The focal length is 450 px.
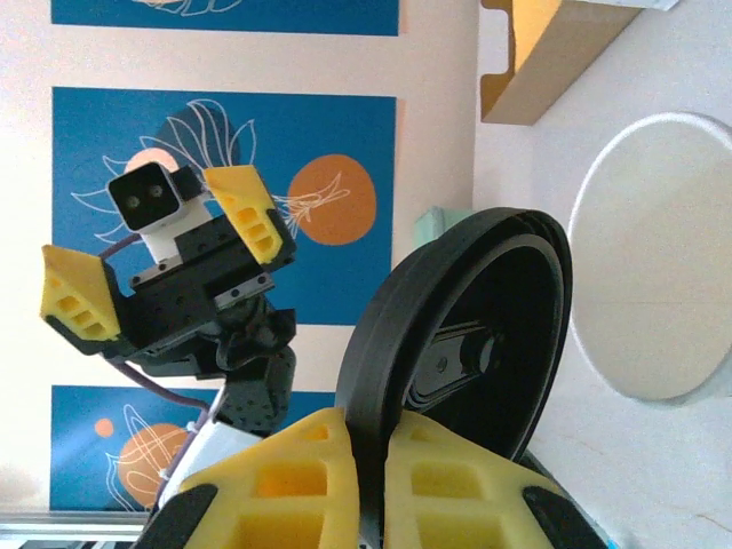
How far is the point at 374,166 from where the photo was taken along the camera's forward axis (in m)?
0.808

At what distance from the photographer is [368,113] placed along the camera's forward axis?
0.805 metres

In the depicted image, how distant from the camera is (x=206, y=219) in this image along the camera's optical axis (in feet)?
1.121

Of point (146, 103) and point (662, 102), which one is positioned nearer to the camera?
point (662, 102)

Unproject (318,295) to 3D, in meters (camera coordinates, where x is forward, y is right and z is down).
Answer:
(0.814, -0.082, 0.038)

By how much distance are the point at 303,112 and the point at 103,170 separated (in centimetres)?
37.5

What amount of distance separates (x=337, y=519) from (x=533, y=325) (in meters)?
0.099

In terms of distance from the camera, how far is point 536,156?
48.5 cm

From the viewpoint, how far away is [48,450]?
2.683ft

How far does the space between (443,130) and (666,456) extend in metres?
0.653

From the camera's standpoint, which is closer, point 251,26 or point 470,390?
point 470,390

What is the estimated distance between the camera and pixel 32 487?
82.0 centimetres

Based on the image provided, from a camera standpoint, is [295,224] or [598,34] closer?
[598,34]

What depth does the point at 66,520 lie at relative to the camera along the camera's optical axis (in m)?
0.809

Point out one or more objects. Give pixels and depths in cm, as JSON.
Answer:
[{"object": "black lid", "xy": [479, 332], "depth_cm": 13.8}]

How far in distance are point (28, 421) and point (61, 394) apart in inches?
3.13

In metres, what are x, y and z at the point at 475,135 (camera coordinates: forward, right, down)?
(0.735, 0.183, -0.228)

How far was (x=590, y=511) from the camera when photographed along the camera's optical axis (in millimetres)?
358
